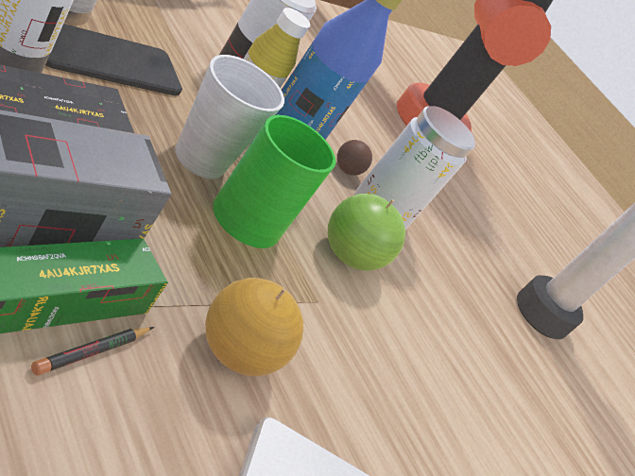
Question: As seen in the photo, which lies farther from the camera: the mug seen at column 273, row 181 or the jar seen at column 420, row 161?
Answer: jar

Question: As seen in the photo, which lies farther from the camera: the box seen at column 9, row 289 or the cup seen at column 226, row 115?
Answer: cup

Question: As seen in the photo, which lies farther from the camera: the spot at pixel column 547, row 164 or the spot at pixel column 237, row 8?
Answer: spot at pixel column 547, row 164

